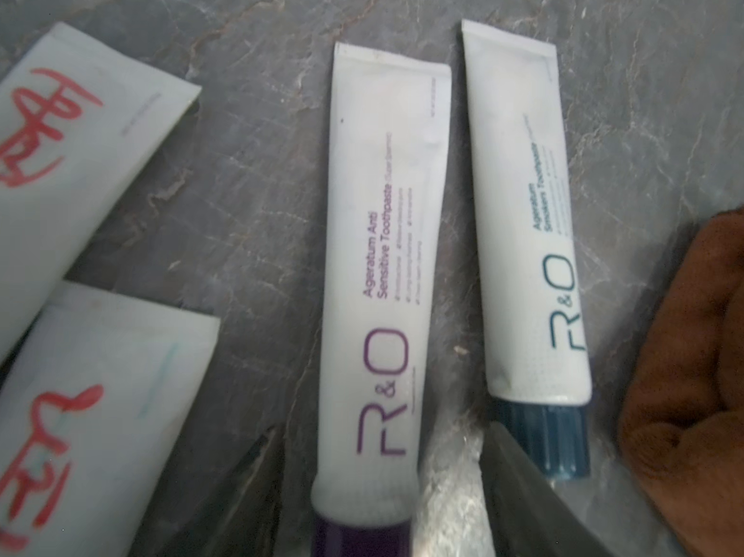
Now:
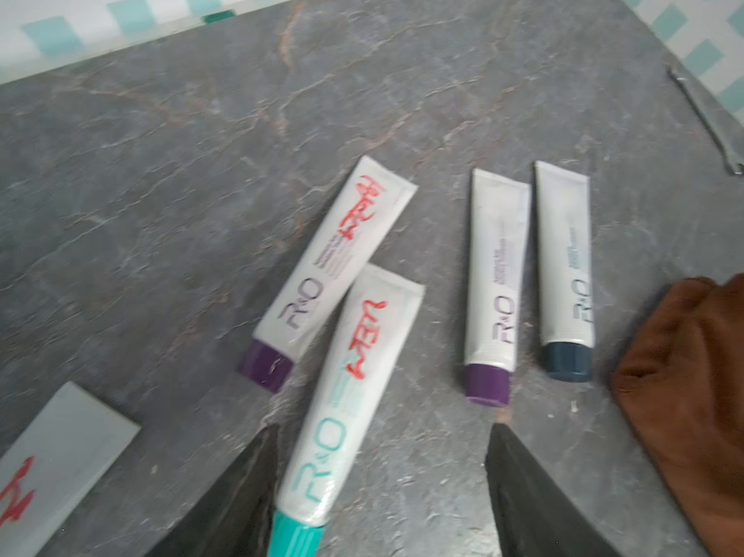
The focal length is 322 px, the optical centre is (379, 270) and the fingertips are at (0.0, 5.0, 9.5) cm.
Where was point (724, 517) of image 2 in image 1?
out of view
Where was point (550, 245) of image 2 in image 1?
[495, 183]
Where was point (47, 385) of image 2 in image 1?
out of view
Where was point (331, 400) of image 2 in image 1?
out of view
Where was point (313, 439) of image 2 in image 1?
out of view
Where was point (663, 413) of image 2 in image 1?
[735, 517]
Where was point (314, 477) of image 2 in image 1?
out of view
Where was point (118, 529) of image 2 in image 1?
out of view
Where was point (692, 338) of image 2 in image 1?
out of view
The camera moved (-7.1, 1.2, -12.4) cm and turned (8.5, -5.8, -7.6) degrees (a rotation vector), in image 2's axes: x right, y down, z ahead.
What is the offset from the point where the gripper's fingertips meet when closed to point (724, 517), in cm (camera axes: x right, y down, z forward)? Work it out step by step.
In image 1: out of view, so can't triangulate
Estimated depth ≈ 20.0 cm
Right of the camera ≈ 21.5 cm
Down from the camera ≈ 14.5 cm
From the fingertips = (right, down, depth) - fingertips = (21.5, 14.5, 20.0) - (0.0, 5.0, 9.5) = (21.5, 9.5, 10.5) cm
Between the fingers? no
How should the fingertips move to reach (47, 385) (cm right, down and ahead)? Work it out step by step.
In image 1: out of view, so can't triangulate
Estimated depth ≈ 17.5 cm
Right of the camera ≈ -18.1 cm
Down from the camera ≈ 5.9 cm
From the fingertips = (right, down, depth) - fingertips = (-18.1, 5.9, 17.5) - (0.0, 5.0, 9.5) = (-18.1, 0.9, 8.0) cm
Between the fingers? no
